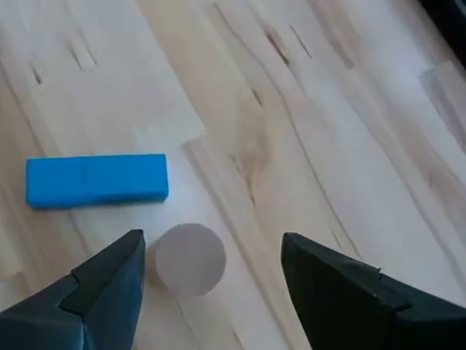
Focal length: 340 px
Sliding a ruler held flat across the picture from its bottom edge upward, which of the blue block at [80, 181] or the plain wooden cylinder at [188, 252] does the ruler reach first?
a) the blue block
b) the plain wooden cylinder

b) the plain wooden cylinder

With a horizontal ruler's zero at the left edge of the photo, which has the larger reading, the plain wooden cylinder at [188, 252] or the blue block at [80, 181]?
a) the plain wooden cylinder
b) the blue block

a) the plain wooden cylinder

One person says the blue block at [80, 181] is left of the plain wooden cylinder at [188, 252] in the camera view; another says right. Which word did the correct person use: right or left?
a) right
b) left

b) left

